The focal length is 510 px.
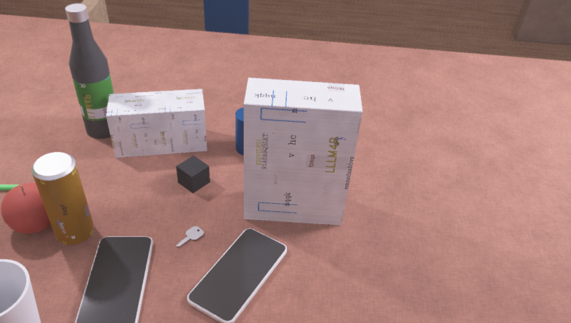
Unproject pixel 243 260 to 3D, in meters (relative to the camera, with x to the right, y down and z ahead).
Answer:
(-0.059, 0.137, 0.706)

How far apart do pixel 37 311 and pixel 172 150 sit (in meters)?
0.363

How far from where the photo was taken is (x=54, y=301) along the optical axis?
65.0 centimetres

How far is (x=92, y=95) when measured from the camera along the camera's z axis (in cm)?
84.0

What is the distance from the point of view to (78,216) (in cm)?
68.9

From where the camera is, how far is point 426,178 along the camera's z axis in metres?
0.867

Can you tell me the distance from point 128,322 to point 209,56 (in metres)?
0.675

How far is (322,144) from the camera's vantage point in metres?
0.672

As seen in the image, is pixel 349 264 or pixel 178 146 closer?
pixel 349 264

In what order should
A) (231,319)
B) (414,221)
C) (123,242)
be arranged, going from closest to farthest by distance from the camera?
1. (231,319)
2. (123,242)
3. (414,221)

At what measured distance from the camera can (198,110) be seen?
2.725 ft

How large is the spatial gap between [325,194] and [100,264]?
32.5cm

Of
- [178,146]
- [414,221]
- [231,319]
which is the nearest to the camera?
[231,319]

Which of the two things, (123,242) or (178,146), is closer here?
(123,242)

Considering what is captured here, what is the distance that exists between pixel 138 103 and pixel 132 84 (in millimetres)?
224

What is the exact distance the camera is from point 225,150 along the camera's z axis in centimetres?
89.5

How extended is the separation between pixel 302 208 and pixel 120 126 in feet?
1.072

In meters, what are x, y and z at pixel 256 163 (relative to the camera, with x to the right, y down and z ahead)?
(-0.040, 0.003, 0.699)

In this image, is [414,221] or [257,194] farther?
[414,221]

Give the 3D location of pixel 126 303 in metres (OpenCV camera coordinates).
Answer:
(-0.202, 0.181, 0.644)

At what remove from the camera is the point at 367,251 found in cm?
74.0

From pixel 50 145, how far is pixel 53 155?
24.4cm

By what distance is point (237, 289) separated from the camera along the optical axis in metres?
0.669
